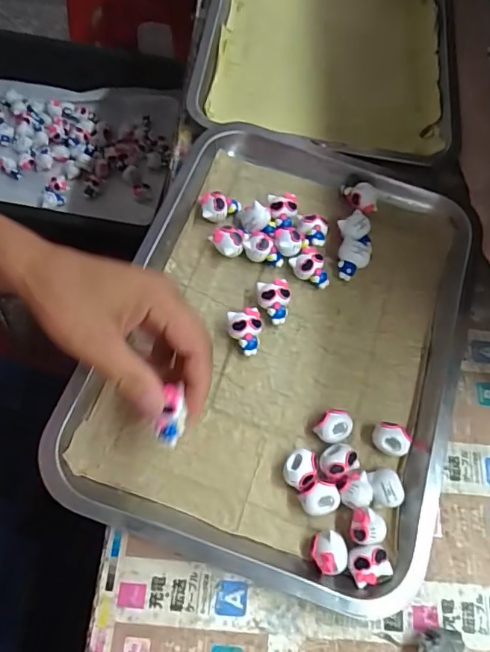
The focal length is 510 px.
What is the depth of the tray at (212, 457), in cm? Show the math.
Opposite edges: (371, 170), (215, 567)
Physical size ≈ 33.3 cm
Size in the image = √((371 - 215)² + (567 - 170)²) = 427 px
Distance = focal length · physical size / size in the image = 510 · 33.3 / 427 = 39.8 cm
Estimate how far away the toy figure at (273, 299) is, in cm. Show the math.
Opposite edges: (275, 278), (275, 325)
Physical size ≈ 3.7 cm
Size in the image = 325 - 278 = 47 px
Distance = focal length · physical size / size in the image = 510 · 3.7 / 47 = 40.1 cm
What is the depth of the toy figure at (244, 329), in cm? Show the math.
Opposite edges: (246, 307), (246, 356)
Physical size ≈ 3.7 cm
Size in the image = 356 - 307 = 49 px
Distance = focal length · physical size / size in the image = 510 · 3.7 / 49 = 38.5 cm
